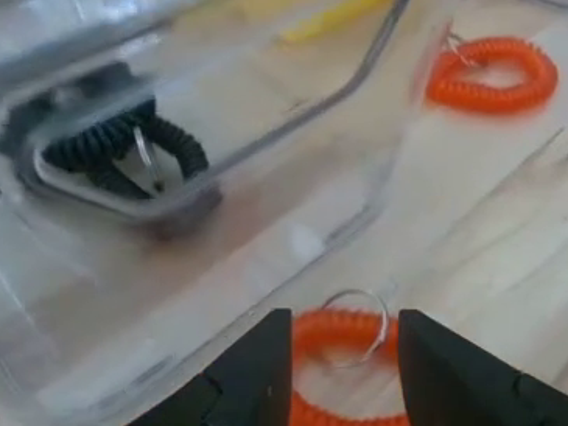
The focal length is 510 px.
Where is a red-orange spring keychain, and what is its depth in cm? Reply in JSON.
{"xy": [459, 94], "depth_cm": 21.0}
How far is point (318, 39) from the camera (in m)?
0.242
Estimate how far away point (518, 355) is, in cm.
14.8
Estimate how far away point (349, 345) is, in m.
0.146
